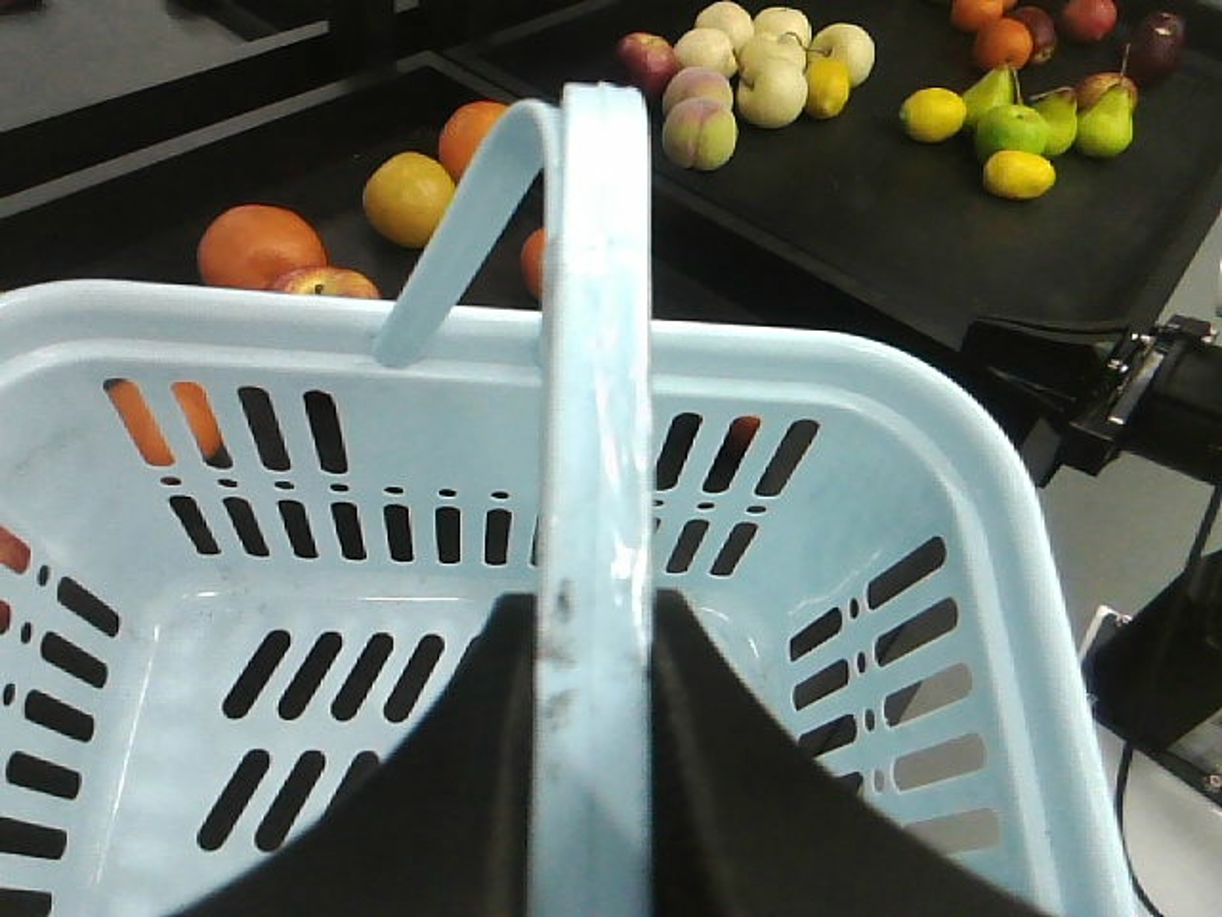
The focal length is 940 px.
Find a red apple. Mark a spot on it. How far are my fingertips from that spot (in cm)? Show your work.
Where the fingertips would meet: at (589, 655), depth ≈ 12.0 cm
Red apple: at (646, 56), depth ≈ 109.6 cm
Forward = object depth - fingertip depth = 109.6 - 12.0 = 97.6 cm
Right of the fingertips ≈ 6.9 cm
Down from the fingertips ≈ -45.2 cm
Straight-line distance = sqrt(forward^2 + right^2 + down^2) = sqrt(97.6^2 + 6.9^2 + (-45.2)^2) = 107.8 cm
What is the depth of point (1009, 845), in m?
0.20
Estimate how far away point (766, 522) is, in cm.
30.6
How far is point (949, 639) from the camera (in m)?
0.24
